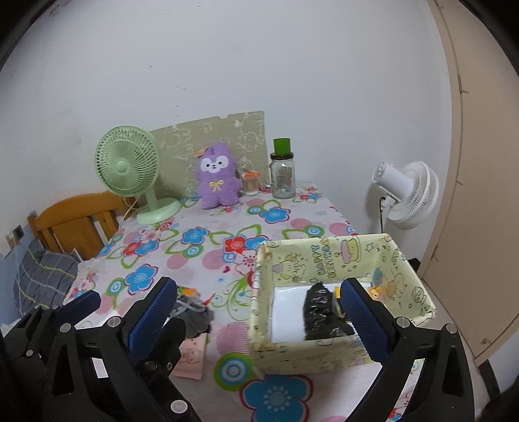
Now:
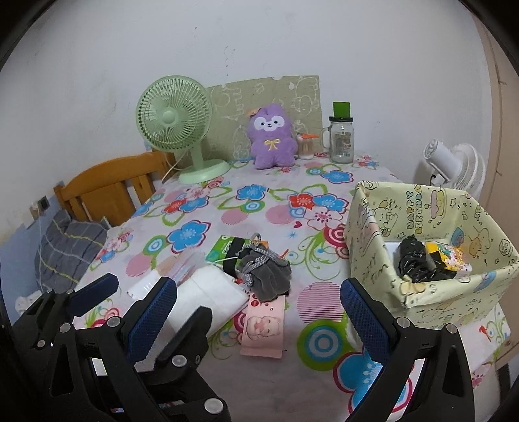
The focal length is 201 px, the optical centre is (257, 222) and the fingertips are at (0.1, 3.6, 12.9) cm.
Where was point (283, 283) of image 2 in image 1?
[201, 325]
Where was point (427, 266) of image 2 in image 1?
[332, 310]
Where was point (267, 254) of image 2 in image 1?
[185, 304]
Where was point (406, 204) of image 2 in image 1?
[312, 256]
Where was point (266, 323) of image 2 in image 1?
[190, 354]
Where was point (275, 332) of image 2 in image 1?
[196, 360]
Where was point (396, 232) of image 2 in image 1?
[308, 278]
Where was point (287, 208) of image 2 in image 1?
[221, 253]
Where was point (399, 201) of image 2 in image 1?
[304, 254]
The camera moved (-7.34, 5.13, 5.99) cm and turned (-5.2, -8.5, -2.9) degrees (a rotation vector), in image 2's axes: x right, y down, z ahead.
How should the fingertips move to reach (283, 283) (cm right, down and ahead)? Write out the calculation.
Match in image 1: (201, 325)
Lens distortion: too large to triangulate
Depth by eye ≈ 20.1 cm
Right of the camera ≈ 2.7 cm
Down from the camera ≈ 6.3 cm
From the fingertips = (right, down, depth) - fingertips = (2.7, 6.3, 20.1) - (0.1, 3.6, 12.9) = (2.6, 2.7, 7.2) cm
If I closed now, would that point be between the fingertips? no
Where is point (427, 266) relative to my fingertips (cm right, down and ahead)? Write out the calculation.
Match in image 1: (332, 310)
Lens distortion: too large to triangulate
Depth by eye ≈ 16.4 cm
Right of the camera ≈ 19.5 cm
Down from the camera ≈ 5.0 cm
From the fingertips = (right, down, depth) - fingertips = (19.5, 5.0, 16.4) - (0.1, 3.6, 12.9) = (19.4, 1.4, 3.5) cm
If I closed now, would that point be between the fingertips? no
